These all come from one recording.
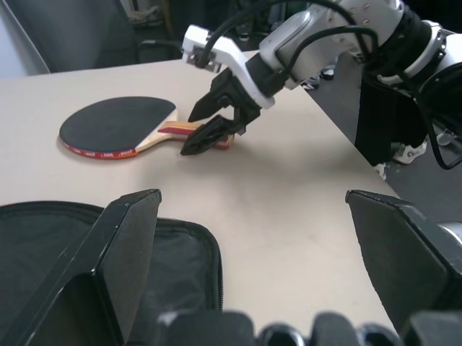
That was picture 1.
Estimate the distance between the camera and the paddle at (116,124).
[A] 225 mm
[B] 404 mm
B
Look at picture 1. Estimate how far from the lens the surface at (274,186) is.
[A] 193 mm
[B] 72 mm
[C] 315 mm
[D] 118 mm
C
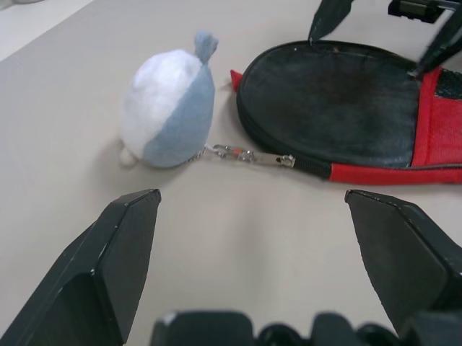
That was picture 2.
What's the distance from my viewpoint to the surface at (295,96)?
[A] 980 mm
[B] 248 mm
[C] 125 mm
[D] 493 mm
B
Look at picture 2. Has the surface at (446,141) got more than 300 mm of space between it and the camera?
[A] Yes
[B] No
B
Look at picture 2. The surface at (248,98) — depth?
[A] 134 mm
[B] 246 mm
B
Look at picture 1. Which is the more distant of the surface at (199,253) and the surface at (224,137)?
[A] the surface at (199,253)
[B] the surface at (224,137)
B
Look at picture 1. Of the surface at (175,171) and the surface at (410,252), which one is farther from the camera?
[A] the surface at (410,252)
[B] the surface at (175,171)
B
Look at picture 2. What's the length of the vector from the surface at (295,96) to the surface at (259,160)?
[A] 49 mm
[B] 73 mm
B
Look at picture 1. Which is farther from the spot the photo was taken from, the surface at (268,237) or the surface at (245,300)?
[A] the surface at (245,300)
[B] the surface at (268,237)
B
